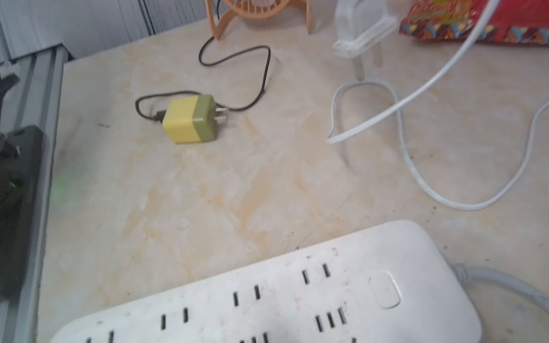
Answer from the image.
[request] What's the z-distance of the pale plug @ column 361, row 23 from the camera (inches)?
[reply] The pale plug @ column 361, row 23 sits about 4.6 inches away.
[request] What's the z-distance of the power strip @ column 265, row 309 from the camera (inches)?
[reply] The power strip @ column 265, row 309 sits about 5.4 inches away.
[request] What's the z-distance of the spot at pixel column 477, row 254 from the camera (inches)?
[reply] The spot at pixel column 477, row 254 sits about 6.1 inches away.
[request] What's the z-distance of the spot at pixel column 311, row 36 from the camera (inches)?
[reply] The spot at pixel column 311, row 36 sits about 13.6 inches away.
